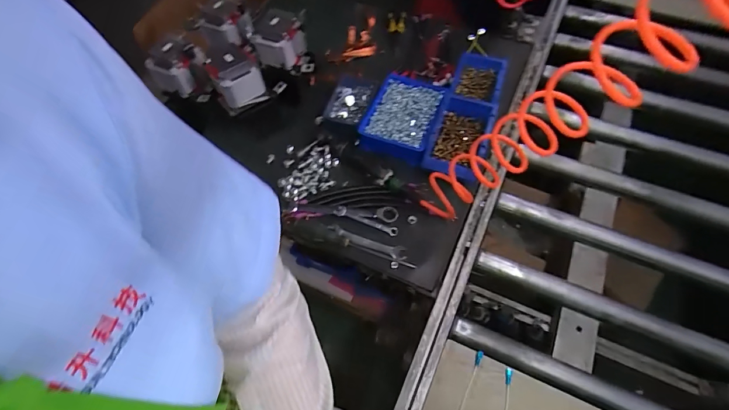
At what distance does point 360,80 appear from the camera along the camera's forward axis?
894 mm

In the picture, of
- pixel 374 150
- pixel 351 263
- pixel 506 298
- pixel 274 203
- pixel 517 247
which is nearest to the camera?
pixel 274 203

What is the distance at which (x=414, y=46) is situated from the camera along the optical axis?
949 millimetres

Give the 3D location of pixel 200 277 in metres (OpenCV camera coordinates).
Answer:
(-0.099, 0.044, 0.225)

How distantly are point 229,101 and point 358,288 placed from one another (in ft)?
1.882

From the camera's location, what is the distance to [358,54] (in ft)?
3.161

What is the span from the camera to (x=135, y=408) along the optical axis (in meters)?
0.177

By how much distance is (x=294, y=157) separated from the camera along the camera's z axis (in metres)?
0.816

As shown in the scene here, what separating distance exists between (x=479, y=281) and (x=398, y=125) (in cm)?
43.9

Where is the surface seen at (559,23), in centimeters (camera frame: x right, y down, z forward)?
(54.9, -51.0, 105.2)

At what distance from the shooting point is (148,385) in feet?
0.602

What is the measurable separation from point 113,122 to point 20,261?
7.1cm

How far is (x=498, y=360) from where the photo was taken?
61.9cm

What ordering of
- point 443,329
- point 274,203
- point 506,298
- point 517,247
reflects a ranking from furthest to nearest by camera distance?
point 517,247 → point 506,298 → point 443,329 → point 274,203

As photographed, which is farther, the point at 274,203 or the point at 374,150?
the point at 374,150

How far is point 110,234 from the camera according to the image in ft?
0.555

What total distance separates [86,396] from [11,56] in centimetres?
14.3

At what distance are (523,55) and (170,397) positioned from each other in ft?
3.389

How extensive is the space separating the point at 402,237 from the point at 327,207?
0.162 m

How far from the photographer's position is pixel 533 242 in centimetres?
116.9

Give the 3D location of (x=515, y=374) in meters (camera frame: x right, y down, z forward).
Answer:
(0.243, 0.272, 0.603)

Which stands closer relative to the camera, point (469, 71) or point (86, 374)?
point (86, 374)

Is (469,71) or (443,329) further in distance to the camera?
(469,71)
